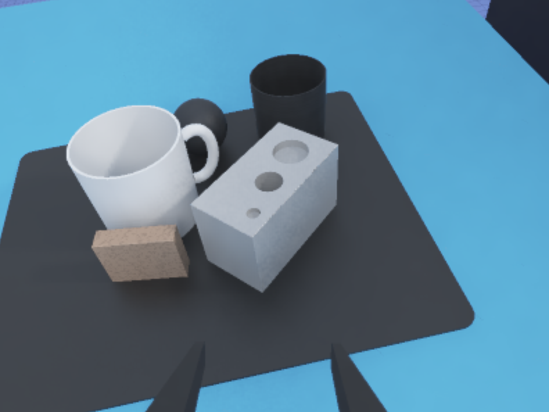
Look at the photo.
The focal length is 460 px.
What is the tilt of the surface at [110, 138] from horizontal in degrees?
Around 89°
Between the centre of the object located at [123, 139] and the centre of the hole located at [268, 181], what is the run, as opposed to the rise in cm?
Around 12.1 centimetres
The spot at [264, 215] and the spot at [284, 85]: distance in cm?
Around 22.3 centimetres
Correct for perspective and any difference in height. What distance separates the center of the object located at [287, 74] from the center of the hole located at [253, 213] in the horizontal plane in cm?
Around 18.3 centimetres
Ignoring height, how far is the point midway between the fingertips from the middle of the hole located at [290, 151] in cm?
Around 21.9 centimetres
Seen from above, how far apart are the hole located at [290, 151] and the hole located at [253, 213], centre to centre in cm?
Around 7.0 centimetres
